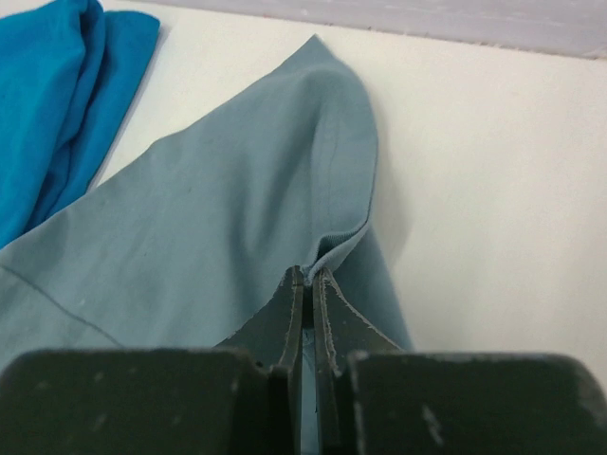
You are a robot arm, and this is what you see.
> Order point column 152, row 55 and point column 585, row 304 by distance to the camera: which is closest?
point column 585, row 304
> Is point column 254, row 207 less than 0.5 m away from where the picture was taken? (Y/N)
Y
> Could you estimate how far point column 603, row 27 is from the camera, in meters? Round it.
0.19 m
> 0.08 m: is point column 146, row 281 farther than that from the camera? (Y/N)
Y
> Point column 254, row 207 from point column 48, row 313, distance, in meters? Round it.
0.11 m
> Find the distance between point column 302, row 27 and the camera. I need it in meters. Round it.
0.25 m
